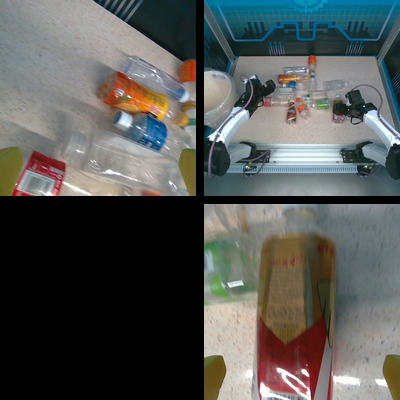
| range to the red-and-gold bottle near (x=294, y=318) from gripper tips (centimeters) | 3.0 |
